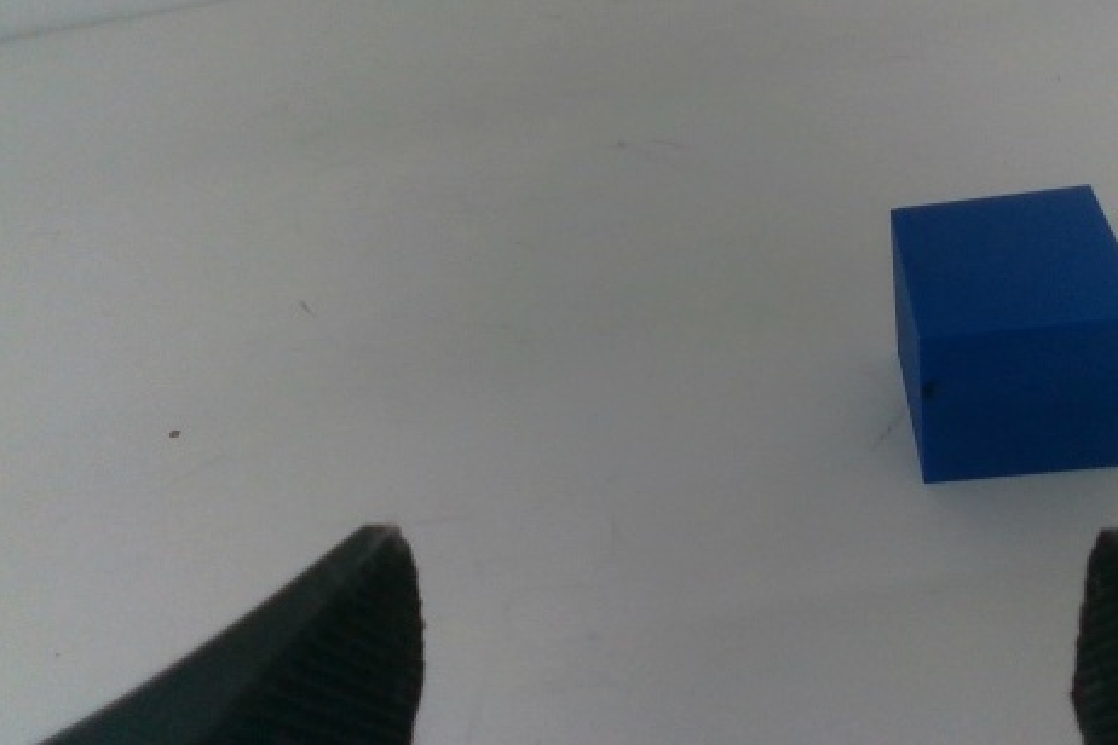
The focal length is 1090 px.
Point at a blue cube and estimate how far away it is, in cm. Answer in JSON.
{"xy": [1015, 330], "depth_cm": 24.4}
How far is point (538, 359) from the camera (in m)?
0.34
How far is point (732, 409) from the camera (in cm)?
30.9
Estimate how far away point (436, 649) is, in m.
0.26
